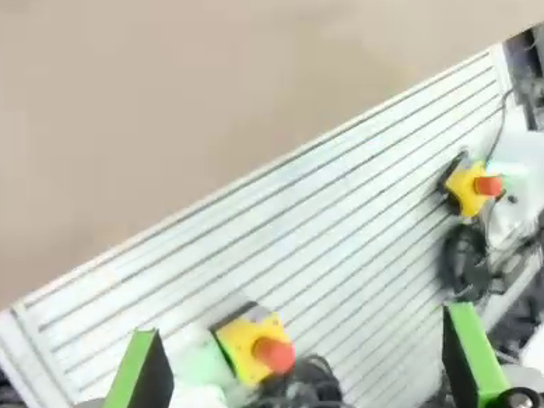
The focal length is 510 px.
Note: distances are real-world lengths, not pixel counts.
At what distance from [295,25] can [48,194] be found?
0.299 m

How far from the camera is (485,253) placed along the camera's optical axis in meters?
0.949

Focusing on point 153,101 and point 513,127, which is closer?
point 153,101

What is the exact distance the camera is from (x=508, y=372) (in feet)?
0.408

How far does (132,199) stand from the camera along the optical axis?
16.88 inches

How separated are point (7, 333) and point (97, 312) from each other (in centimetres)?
10.9

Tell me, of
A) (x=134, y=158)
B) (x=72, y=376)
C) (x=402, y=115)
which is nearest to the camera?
(x=134, y=158)

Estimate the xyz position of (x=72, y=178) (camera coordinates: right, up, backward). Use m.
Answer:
(-0.165, 0.020, -0.396)

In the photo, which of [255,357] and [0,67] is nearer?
[0,67]

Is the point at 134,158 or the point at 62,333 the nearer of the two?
the point at 134,158

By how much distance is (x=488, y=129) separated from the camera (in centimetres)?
95.9

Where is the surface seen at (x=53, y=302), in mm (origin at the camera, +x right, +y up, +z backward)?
(-245, -111, -528)

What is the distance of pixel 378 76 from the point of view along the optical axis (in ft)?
1.909

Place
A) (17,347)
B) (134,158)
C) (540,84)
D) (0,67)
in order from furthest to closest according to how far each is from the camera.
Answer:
(540,84) → (17,347) → (134,158) → (0,67)

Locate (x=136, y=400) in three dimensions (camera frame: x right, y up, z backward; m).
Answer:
(-0.037, -0.053, -0.127)

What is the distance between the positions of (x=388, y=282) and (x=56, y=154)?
0.603 meters

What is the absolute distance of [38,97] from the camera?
0.373 metres

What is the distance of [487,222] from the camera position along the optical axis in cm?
96.3

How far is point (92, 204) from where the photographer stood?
0.410m

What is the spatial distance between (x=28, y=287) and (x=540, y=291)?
9.865 feet

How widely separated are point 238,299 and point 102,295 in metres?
0.184

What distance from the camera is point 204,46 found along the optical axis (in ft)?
1.482

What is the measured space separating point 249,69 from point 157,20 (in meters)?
0.105
